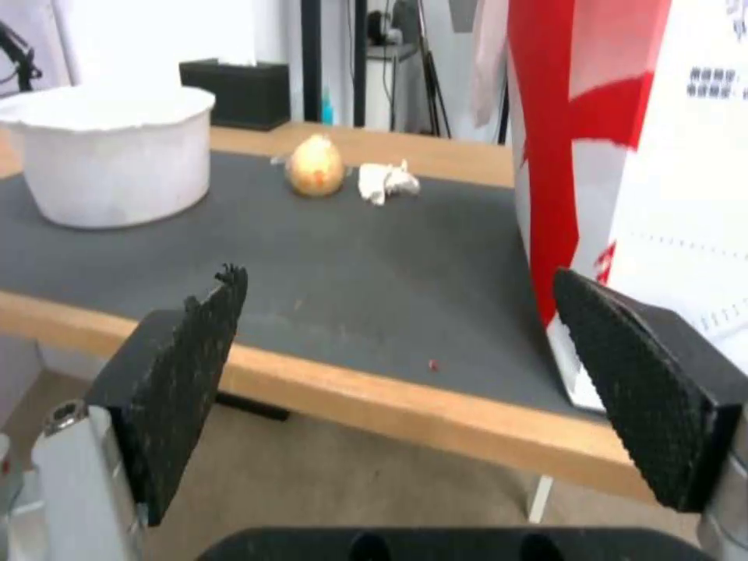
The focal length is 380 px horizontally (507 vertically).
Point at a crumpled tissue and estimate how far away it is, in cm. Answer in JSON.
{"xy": [386, 182], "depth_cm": 52.4}
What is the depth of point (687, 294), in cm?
21.4
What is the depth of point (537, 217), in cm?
28.3
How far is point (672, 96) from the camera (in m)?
0.190
